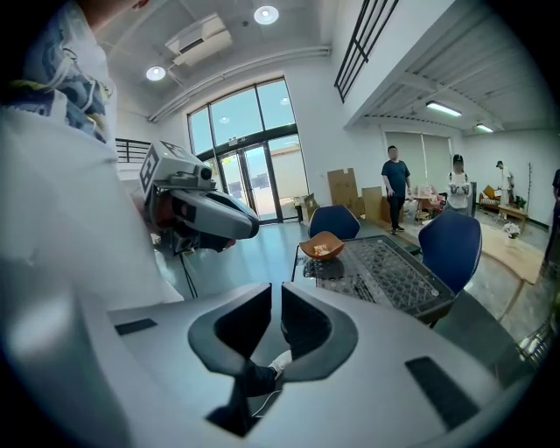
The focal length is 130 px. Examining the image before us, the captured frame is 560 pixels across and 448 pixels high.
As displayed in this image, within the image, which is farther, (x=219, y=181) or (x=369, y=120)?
(x=219, y=181)

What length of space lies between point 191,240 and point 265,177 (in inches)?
157.48

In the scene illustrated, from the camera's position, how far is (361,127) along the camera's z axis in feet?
9.254

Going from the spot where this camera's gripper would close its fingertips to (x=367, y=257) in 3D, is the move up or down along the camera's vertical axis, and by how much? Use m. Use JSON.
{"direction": "down", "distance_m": 0.144}

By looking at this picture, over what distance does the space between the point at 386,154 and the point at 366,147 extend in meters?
0.655

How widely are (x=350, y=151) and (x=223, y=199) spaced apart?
13.046 feet

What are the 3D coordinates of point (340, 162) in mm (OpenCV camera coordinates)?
(1676, -1574, 3201)

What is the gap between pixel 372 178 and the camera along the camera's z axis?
312.4 centimetres

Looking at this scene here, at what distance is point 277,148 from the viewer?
3673 millimetres

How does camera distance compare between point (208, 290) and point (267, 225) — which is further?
point (267, 225)

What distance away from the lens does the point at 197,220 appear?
123 mm

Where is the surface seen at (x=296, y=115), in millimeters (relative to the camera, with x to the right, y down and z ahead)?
(489, -2906, 3087)

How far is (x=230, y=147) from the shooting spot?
12.435 feet

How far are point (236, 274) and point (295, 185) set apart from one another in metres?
2.908

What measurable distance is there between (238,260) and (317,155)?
323.2cm

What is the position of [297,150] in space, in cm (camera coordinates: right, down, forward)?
(54.4, -205.1, 360.1)

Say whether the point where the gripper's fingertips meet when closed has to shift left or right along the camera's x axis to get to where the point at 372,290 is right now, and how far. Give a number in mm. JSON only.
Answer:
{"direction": "right", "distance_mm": 364}

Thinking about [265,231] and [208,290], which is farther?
[265,231]

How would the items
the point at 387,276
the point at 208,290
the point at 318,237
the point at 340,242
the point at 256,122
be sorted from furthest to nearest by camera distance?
1. the point at 256,122
2. the point at 208,290
3. the point at 318,237
4. the point at 340,242
5. the point at 387,276

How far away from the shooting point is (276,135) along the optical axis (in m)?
3.523

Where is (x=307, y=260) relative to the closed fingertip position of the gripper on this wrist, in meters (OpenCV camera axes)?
(0.172, 0.172, 0.617)

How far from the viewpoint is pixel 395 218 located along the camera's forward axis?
7.648 ft

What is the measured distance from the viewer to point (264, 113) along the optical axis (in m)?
3.377

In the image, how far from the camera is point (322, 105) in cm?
285.0

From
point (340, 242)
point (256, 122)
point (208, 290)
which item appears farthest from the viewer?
point (256, 122)

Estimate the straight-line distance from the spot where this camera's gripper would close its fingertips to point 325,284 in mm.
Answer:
505

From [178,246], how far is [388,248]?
921 mm
